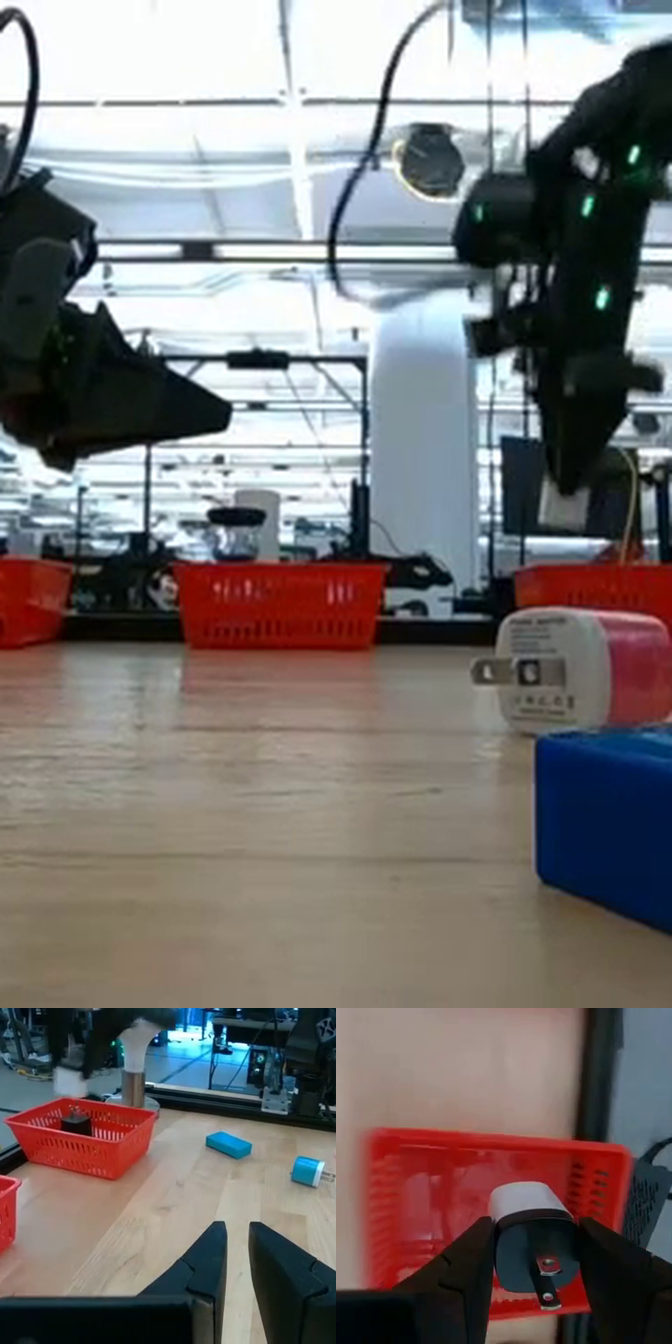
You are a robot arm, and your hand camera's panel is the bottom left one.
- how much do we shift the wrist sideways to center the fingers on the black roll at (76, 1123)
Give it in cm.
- Left by 18.4 cm.
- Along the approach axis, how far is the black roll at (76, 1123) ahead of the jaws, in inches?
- 11.8 in.
